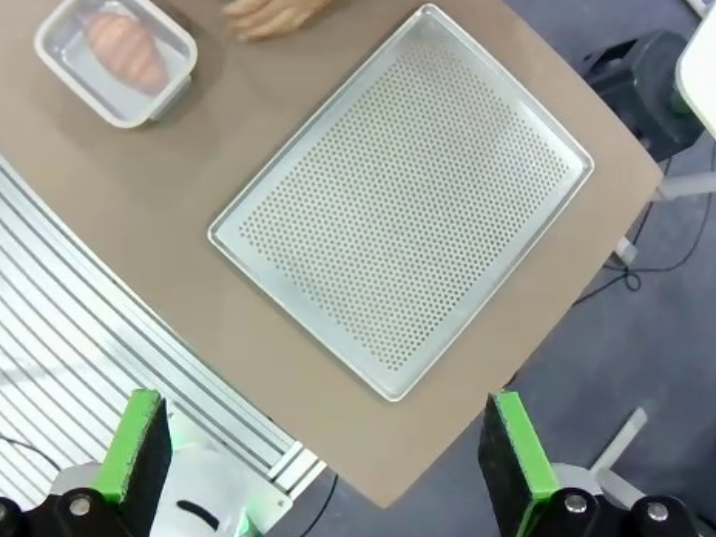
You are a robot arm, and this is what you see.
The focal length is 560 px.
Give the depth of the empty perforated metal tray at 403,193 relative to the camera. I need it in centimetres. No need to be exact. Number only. 67
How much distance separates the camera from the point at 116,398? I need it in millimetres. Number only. 766
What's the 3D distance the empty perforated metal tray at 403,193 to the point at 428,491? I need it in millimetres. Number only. 1227
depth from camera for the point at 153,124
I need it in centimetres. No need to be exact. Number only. 63
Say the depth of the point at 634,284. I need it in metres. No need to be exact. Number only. 1.65
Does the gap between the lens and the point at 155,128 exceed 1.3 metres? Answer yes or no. No.
